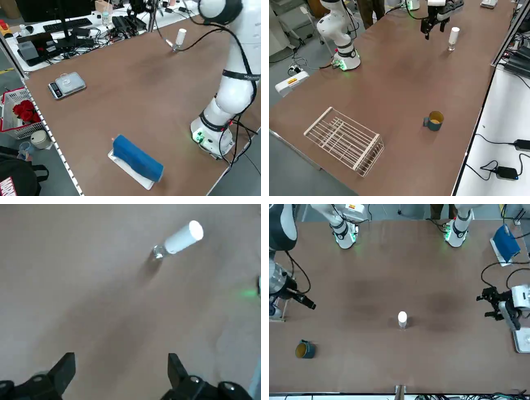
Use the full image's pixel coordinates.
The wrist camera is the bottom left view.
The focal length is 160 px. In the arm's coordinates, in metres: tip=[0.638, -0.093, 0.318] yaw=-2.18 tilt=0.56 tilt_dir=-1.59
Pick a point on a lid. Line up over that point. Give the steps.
Lid: pixel (185, 235)
Where the gripper would land: (76, 340)
Error right in the image ~ 0.270 m
Error up in the image ~ 0.304 m
Image right, in the arm's axes = (cos(yaw), sin(yaw)) = (cos(-2.18), sin(-2.18)) = (-0.572, -0.820)
Image up, in the arm's axes = (-sin(yaw), cos(yaw)) = (0.820, -0.572)
Move = error right * image right + error up * image up = 0.270 * (-0.572, -0.820) + 0.304 * (0.820, -0.572) = (0.095, -0.395) m
Target = tip + move = (0.638, -0.093) + (0.095, -0.395) = (0.733, -0.488) m
Distance to move = sqrt(0.095**2 + (-0.395)**2) = 0.406 m
Lined up to begin with (within 0.02 m)? 0.406 >= 0.02, so no
